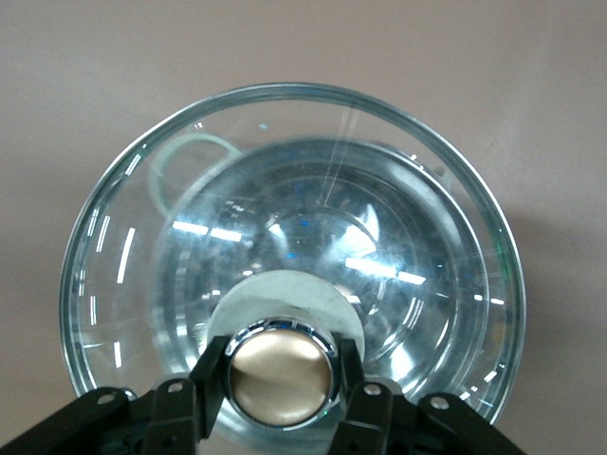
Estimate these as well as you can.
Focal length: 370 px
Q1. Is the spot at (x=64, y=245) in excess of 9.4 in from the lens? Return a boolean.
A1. true

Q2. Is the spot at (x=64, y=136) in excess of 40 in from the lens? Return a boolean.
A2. false

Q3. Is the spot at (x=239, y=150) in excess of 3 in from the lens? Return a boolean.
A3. true

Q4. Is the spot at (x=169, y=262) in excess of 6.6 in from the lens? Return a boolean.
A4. true

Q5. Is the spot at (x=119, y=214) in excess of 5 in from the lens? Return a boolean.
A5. true

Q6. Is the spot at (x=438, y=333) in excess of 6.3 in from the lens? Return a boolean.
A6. true

